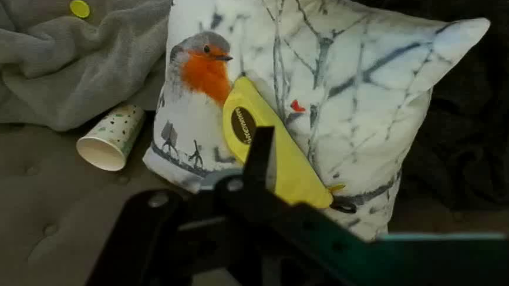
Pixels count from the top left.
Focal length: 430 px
[request] With pixel x growing to the right, is the x of the yellow banana pouch minus the x of the cup positive or negative?
[reply] Positive
[request] Suppose a coordinate system puts the cup at a higher x than the yellow banana pouch. Toward which image side, left or right, does x increase?
[reply] Left
[request] If you covered the left half of this photo with your hand, would most of the leaf-print pillow seen at column 342, row 61 still be visible?
[reply] Yes
[request] For someone standing in front of the camera and facing it, is the leaf-print pillow seen at column 342, row 61 to their left or right?
[reply] Left
